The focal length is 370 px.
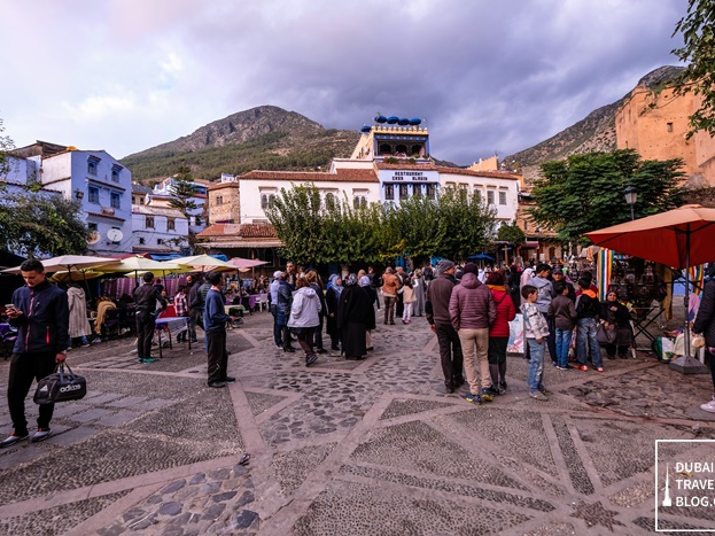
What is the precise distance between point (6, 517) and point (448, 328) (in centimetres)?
470

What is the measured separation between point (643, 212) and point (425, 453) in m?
16.8

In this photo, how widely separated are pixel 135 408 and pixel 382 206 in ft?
82.5

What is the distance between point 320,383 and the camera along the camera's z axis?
5783mm

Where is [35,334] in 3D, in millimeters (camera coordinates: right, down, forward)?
(-3441, 708, 3833)

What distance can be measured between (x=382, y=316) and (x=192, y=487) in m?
10.7

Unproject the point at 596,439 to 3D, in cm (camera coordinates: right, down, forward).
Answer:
(243, 174, 378)

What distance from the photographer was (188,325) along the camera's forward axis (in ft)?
30.0

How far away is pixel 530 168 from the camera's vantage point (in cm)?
5691

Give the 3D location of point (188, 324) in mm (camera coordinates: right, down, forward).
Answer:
(-4261, 1415, 9147)

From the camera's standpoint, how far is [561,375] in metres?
5.95

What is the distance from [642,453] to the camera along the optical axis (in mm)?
3472

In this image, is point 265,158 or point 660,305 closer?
point 660,305

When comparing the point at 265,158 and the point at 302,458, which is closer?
the point at 302,458

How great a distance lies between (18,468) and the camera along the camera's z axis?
133 inches

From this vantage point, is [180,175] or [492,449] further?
[180,175]

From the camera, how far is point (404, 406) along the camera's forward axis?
186 inches

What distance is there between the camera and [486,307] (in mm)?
4680

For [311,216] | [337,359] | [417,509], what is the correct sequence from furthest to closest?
[311,216], [337,359], [417,509]

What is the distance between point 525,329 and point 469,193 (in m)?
28.7

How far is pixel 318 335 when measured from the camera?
8109mm

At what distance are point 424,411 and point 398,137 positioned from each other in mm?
40655

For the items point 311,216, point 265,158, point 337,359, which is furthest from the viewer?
point 265,158
